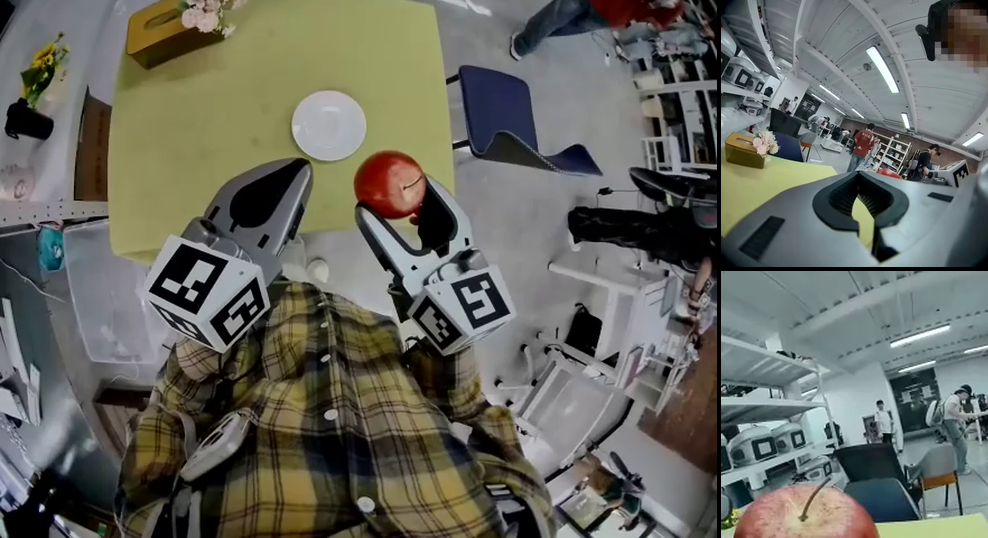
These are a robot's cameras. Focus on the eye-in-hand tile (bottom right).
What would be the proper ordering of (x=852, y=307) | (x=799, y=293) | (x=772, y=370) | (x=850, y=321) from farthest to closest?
(x=850, y=321), (x=852, y=307), (x=799, y=293), (x=772, y=370)

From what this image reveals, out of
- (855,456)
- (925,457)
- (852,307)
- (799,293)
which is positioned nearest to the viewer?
(855,456)

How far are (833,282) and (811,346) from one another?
1626mm

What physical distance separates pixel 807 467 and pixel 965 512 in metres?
1.786

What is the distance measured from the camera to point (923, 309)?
3.614 meters

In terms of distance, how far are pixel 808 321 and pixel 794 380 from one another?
47.85 inches

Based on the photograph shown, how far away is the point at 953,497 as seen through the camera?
2.107 m

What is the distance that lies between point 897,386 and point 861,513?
6.208 meters

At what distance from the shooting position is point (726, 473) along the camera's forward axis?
2.715 ft

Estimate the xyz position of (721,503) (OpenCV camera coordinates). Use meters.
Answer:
(-0.112, 0.083, 0.119)

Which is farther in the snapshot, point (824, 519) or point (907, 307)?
point (907, 307)

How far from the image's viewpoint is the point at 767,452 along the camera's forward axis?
122.0 cm

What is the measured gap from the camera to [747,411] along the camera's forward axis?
132.6 cm

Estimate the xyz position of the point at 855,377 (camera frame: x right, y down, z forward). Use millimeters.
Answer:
(26, -796, 5794)

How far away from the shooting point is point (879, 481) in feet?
3.035

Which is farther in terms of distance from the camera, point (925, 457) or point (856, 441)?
point (856, 441)

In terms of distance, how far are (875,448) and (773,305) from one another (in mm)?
2321

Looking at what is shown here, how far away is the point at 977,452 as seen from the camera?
12.250ft

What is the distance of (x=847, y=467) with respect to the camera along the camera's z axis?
4.593 feet

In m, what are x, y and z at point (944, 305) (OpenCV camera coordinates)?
(1.772, -1.924, 3.579)

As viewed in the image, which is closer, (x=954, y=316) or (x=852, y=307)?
(x=852, y=307)

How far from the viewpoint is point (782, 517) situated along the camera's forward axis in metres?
0.066

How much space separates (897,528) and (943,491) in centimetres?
221.5
